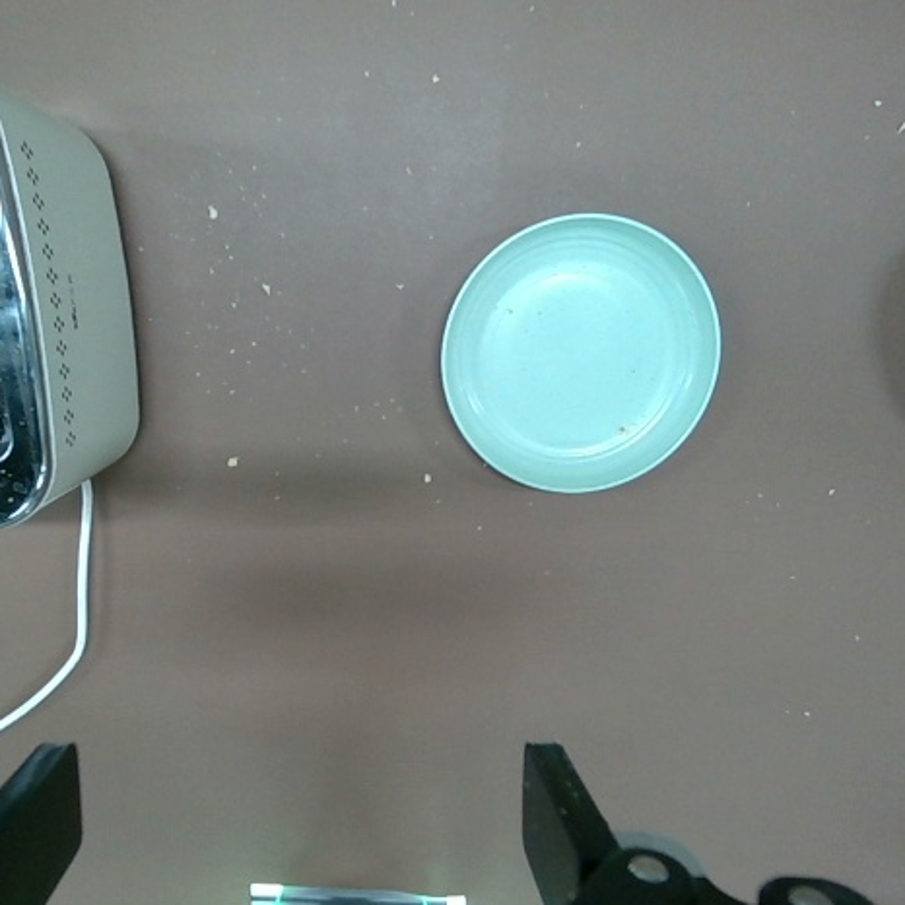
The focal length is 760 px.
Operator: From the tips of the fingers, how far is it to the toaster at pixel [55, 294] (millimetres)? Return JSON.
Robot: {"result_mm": 341}
